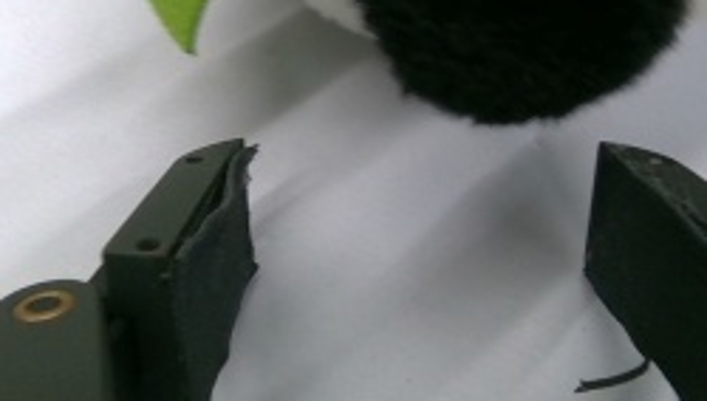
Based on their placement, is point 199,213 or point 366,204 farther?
point 366,204

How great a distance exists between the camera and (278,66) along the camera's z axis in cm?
12.6

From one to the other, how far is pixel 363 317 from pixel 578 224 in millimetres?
44

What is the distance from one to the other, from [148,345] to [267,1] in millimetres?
88

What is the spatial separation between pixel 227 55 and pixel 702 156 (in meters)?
0.098

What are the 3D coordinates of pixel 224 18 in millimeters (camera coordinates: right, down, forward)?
(-28, -40, 131)

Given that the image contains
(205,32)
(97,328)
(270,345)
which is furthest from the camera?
(205,32)

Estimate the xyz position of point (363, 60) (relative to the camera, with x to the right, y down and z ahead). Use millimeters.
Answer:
(2, -29, 127)

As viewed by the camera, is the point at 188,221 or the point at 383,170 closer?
the point at 188,221

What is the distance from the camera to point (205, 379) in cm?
7.5

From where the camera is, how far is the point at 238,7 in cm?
13.2

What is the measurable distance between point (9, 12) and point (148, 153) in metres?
0.049

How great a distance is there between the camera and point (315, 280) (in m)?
0.110

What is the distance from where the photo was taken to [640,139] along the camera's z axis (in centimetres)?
12.0

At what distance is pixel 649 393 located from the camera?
0.338ft

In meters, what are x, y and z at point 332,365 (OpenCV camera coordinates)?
(-0.003, 0.027, 0.105)

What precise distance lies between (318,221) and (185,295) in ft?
0.156

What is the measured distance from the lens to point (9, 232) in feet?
0.371

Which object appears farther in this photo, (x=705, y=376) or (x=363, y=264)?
(x=363, y=264)

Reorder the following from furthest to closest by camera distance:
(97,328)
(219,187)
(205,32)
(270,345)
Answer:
(205,32), (270,345), (219,187), (97,328)

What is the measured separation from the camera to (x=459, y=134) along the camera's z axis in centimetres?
12.0

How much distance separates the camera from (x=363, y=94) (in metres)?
0.124

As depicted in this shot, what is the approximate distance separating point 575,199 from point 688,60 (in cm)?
4.3
